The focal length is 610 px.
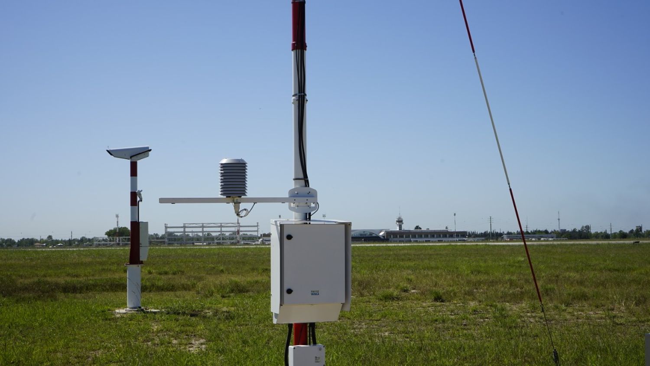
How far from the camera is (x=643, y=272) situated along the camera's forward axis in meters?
21.1

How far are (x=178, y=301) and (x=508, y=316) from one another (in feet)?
22.7

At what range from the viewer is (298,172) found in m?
4.54

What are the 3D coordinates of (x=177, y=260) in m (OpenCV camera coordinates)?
(-7.89, 4.17, 32.53)

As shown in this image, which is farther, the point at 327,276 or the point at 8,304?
the point at 8,304

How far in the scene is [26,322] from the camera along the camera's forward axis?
10.1 m

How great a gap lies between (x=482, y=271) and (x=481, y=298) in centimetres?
804

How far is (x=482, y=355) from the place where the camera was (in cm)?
751

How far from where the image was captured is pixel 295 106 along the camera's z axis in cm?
458

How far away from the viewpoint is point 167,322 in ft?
34.0

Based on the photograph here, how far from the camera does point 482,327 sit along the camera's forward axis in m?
9.99

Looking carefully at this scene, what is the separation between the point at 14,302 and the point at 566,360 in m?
11.4

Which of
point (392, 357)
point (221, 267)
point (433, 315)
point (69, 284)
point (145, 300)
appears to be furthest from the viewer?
point (221, 267)

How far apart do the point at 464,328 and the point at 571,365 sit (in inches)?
130

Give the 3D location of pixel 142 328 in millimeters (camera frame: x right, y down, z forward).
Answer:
(-2894, 2316, 9633)

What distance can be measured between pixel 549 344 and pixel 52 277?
18522 mm

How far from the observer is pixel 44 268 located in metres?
27.1

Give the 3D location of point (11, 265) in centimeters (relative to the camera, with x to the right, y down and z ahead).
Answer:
(-1568, 411, 3033)

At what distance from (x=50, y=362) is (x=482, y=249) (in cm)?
4165

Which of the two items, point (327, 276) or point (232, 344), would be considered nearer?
point (327, 276)

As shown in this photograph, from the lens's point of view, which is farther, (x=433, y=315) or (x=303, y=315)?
(x=433, y=315)

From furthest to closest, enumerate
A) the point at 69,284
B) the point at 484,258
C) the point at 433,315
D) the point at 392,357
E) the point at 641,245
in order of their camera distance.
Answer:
the point at 641,245, the point at 484,258, the point at 69,284, the point at 433,315, the point at 392,357

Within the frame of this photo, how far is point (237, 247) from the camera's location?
2205 inches
